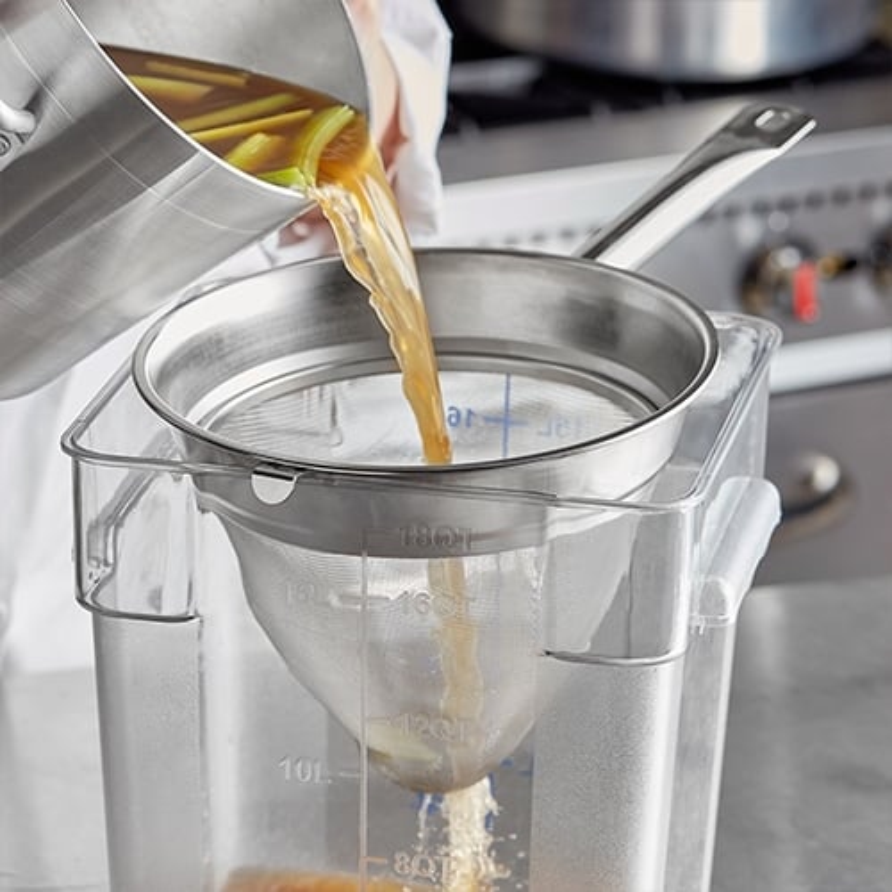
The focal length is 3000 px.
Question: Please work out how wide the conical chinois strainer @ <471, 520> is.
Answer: My estimate is 0.22 meters.

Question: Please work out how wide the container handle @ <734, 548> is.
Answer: My estimate is 0.03 meters.

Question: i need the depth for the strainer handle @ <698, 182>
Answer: Somewhere near 1.48 meters.

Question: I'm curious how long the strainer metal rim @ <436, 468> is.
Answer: Best guess, 0.24 meters.

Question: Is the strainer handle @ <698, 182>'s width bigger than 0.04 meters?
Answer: no

